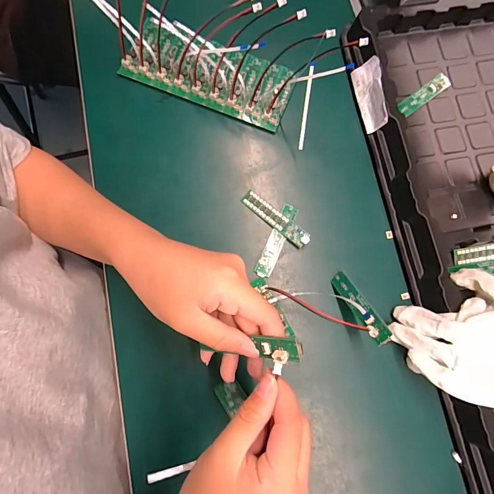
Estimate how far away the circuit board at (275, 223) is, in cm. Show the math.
Edge pixels: (246, 193), (306, 244)
Actual size ~ 8.6 cm
Apparent size = sqrt((306 - 246)**2 + (244 - 193)**2) = 79 px
Focal length ~ 320 px
Distance from the camera = focal length * actual size / apparent size = 320 * 8.6 / 79 = 34.8 cm
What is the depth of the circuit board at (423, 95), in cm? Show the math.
Edge pixels: (399, 112), (447, 77)
Actual size ~ 6.9 cm
Apparent size = sqrt((447 - 399)**2 + (112 - 77)**2) = 59 px
Distance from the camera = focal length * actual size / apparent size = 320 * 6.9 / 59 = 37.4 cm
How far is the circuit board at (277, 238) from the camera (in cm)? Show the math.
Edge pixels: (292, 206), (260, 277)
Actual size ~ 8.3 cm
Apparent size = sqrt((292 - 260)**2 + (277 - 206)**2) = 78 px
Distance from the camera = focal length * actual size / apparent size = 320 * 8.3 / 78 = 34.1 cm
